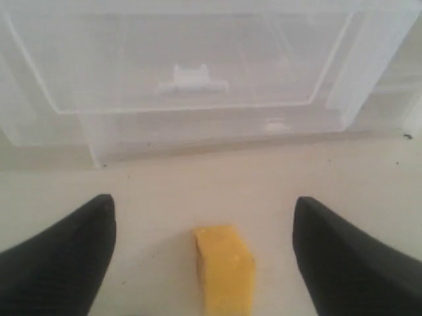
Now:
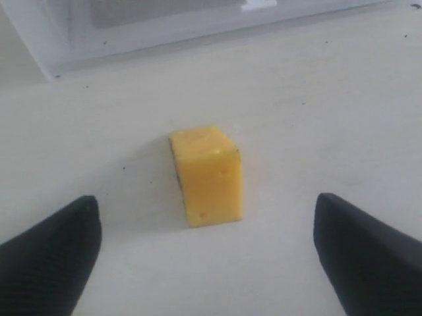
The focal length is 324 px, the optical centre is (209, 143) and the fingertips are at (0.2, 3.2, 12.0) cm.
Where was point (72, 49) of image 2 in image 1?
[120, 145]
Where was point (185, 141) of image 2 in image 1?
[208, 242]
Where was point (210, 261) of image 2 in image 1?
out of view
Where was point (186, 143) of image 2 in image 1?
[209, 243]
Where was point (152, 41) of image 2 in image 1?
[185, 143]
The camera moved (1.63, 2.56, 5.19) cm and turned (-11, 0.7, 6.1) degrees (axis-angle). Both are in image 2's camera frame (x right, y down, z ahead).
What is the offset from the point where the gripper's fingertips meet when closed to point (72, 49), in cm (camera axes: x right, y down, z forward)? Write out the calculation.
Match in image 1: (120, 145)
Lens distortion: small
With the camera's turn undone = (120, 145) rotated by (11, -0.7, -6.1) degrees = (112, 92)
Shift in y = 92 - 49 = 43 px
Pixels from centre = 92 - 143 = -51 px
Depth = (focal length * move down - pixels from centre * move ahead) / shift = (324 * 2.56 - (-51) * 5.19) / 43 = (829.44 - (-264.69)) / 43 = 1094.13 / 43 = 25.4 cm
Right of the camera = (x - centre x) * depth / focal length = (72 - 209) * 25.4 / 324 = -10.7 cm
Down from the camera = (y - centre y) * depth / focal length = (49 - 143) * 25.4 / 324 = -7.4 cm
Offset = (right, down, depth) - fingertips = (-10.7, -7.4, 25.4) - (0.2, 3.2, 12.0) = (-10.9, -10.6, 13.4) cm
Between the fingers? no
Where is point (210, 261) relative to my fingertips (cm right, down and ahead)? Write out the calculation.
Match in image 1: out of view, so can't triangulate
Estimated depth: about 17.6 cm
Right of the camera = (x - centre x) * depth / focal length = (210 - 209) * 17.6 / 324 = 0.1 cm
Down from the camera = (y - centre y) * depth / focal length = (261 - 143) * 17.6 / 324 = 6.4 cm
Offset = (right, down, depth) - fingertips = (0.1, 6.4, 17.6) - (0.2, 3.2, 12.0) = (-0.1, 3.2, 5.6) cm
Between the fingers? no
